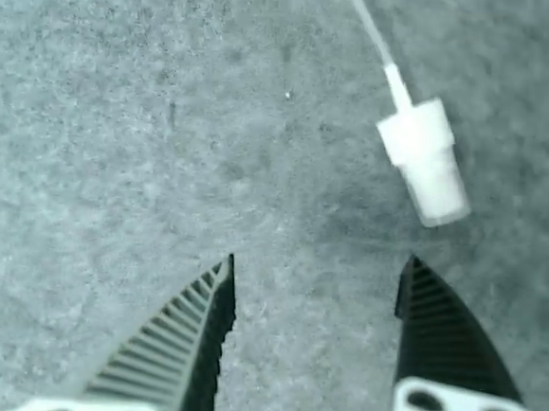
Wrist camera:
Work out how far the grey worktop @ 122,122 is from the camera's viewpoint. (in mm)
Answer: 183
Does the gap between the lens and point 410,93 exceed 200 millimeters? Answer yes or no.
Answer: no
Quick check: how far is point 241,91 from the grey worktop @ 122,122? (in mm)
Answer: 53
